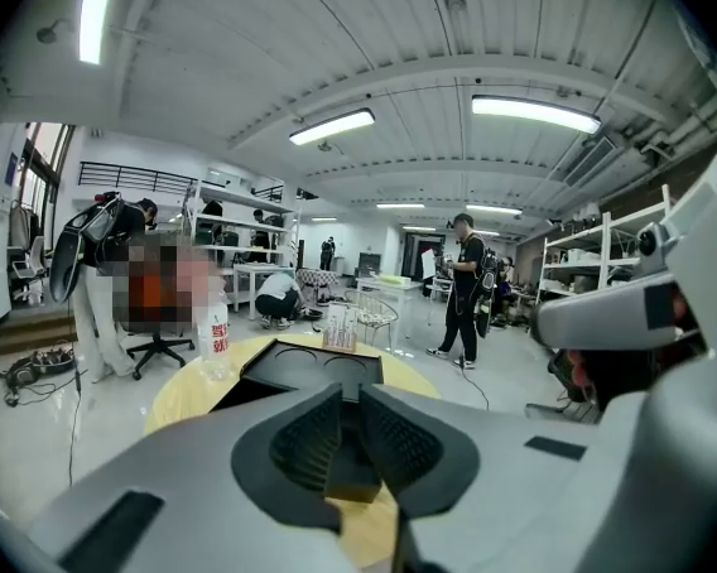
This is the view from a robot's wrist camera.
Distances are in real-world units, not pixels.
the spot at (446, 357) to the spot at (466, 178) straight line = 3.36m
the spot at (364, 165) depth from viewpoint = 3.37m
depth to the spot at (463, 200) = 4.23m
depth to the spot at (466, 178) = 3.20m
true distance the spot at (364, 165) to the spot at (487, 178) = 2.40m
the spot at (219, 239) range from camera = 2.42m
